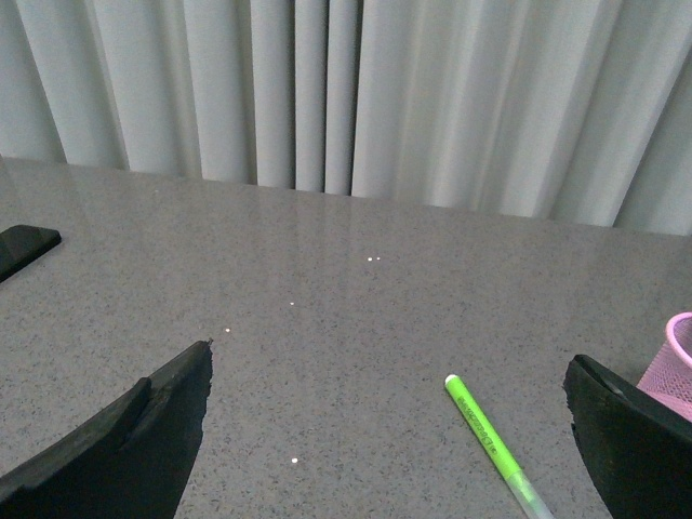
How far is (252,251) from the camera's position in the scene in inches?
22.41

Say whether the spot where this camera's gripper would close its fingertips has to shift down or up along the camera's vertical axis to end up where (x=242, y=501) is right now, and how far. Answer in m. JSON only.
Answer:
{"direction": "down", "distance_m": 0.138}

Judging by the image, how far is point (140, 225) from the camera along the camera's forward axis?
24.38 inches

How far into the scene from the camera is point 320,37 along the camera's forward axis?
609 millimetres

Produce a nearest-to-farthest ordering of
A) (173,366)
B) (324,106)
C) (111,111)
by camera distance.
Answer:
(173,366), (324,106), (111,111)

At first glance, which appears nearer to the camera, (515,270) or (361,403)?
(361,403)

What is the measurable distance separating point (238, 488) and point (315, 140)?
1.748 feet

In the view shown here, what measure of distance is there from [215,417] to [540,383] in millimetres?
286

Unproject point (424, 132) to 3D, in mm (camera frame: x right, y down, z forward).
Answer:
(123, -208, 672)

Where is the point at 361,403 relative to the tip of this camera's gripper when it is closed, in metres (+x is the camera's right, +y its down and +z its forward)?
(0.005, 0.095, 0.263)

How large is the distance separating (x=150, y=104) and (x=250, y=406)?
585 mm

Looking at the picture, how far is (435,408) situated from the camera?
0.363 m

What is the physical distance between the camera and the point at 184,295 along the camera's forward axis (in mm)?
481

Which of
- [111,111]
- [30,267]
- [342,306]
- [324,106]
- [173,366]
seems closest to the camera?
[173,366]

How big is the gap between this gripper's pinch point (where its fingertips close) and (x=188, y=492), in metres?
0.261

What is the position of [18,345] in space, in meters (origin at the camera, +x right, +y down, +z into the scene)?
(-0.311, 0.076, 0.407)

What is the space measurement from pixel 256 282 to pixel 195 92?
0.364 meters

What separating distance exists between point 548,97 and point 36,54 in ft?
2.604

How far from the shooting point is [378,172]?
70.8cm

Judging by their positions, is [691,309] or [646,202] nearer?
[691,309]

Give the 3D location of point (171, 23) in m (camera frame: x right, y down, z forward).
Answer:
(-0.267, -0.372, 0.656)

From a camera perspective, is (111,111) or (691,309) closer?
(691,309)

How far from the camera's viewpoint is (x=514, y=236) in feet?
2.092

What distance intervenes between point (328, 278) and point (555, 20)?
0.453 m

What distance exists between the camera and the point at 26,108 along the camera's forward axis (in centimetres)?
76.4

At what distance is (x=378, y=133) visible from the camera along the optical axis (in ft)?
2.197

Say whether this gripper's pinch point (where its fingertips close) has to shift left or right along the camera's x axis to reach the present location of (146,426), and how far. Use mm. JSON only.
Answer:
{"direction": "left", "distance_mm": 42}
